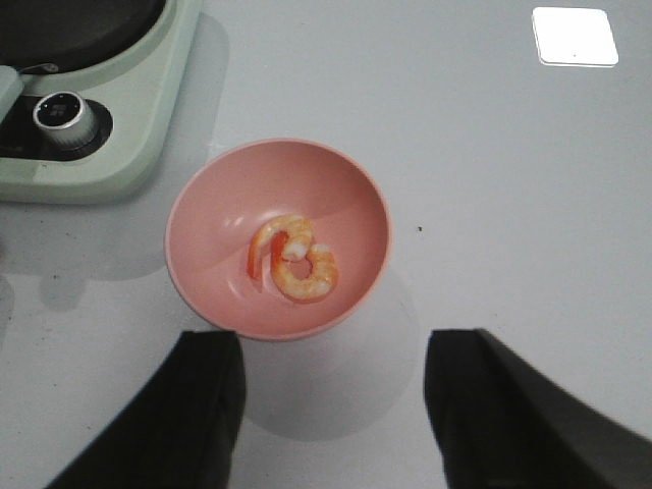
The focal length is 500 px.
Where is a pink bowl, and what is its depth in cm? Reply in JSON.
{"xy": [261, 180], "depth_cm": 34.2}
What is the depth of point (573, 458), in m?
0.071
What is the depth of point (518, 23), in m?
0.466
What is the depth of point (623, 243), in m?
0.359
